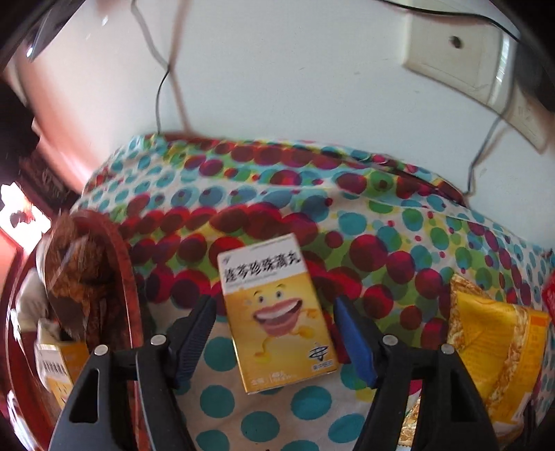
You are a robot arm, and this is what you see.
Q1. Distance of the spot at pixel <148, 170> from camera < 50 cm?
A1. yes

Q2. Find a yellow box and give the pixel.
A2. <278, 315>

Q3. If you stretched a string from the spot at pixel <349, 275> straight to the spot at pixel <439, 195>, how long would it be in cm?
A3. 14.4 cm

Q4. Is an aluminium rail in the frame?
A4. no

